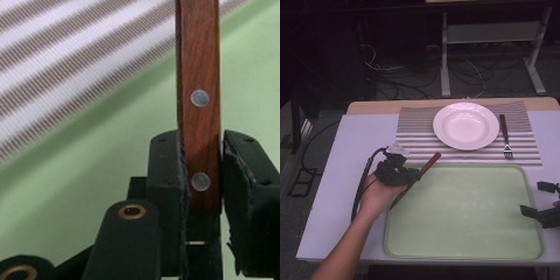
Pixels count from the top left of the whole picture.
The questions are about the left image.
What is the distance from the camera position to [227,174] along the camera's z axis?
0.295ft

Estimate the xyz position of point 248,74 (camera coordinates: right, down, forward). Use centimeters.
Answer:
(6.2, -3.7, 18.5)

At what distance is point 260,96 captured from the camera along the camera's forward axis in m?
0.18

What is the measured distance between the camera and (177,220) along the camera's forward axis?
7.5cm

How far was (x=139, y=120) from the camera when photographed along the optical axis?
16.6 centimetres

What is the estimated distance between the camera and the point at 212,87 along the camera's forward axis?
0.09 m

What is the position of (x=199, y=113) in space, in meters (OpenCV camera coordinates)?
(0.017, -0.008, 0.093)

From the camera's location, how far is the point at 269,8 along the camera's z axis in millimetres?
210

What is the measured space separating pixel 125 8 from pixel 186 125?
13.4cm

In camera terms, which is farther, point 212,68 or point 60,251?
point 60,251

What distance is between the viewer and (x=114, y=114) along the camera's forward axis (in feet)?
0.54

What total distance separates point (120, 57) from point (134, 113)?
0.04 m

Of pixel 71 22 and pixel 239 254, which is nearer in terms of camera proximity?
pixel 239 254

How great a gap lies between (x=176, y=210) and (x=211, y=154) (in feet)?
0.08

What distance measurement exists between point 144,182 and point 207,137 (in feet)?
0.07

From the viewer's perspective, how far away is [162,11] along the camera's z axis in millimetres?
204

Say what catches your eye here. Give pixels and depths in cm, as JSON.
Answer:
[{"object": "wooden-handled table knife", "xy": [199, 70], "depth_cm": 9.2}]

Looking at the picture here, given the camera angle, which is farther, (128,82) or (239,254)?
(128,82)
